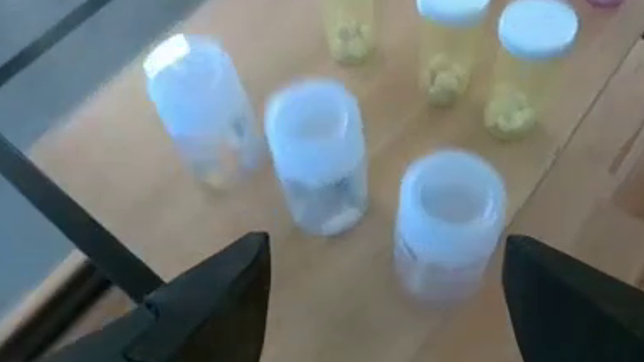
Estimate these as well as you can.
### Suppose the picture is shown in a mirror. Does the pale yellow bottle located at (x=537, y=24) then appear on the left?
yes

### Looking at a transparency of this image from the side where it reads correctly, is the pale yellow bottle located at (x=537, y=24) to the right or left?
right

